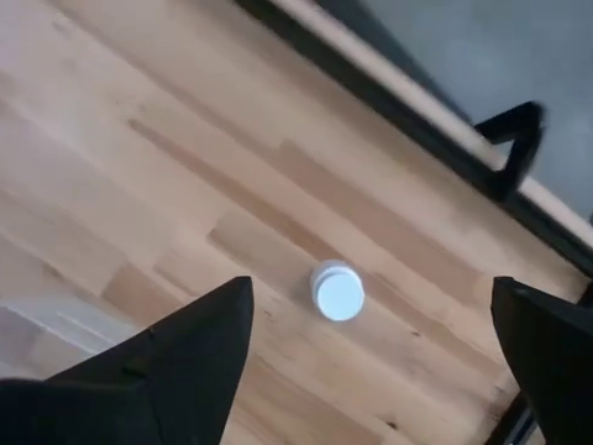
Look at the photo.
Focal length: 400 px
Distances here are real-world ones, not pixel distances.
Q: How far do you reckon the point at x=20, y=156 is from the point at x=180, y=140? Answer in a sentence.
A: Going straight from the point at x=20, y=156 to the point at x=180, y=140 covers 13.1 cm.
Q: Distance of the point at x=531, y=223 from camera < 70 cm?
A: Yes
Q: How much distance separates the camera from the point at x=132, y=166? Answer in a sentence.
A: Relative to the camera, the point at x=132, y=166 sits at a depth of 35.7 cm.
Q: Checking: how far is the point at x=324, y=186 from my camera right now? Answer in a sentence.
A: The point at x=324, y=186 appears at a camera distance of 35.8 cm.
Q: Give the depth of the point at x=20, y=156 relative to the camera. Answer in a sentence.
A: Relative to the camera, the point at x=20, y=156 sits at a depth of 35.7 cm.
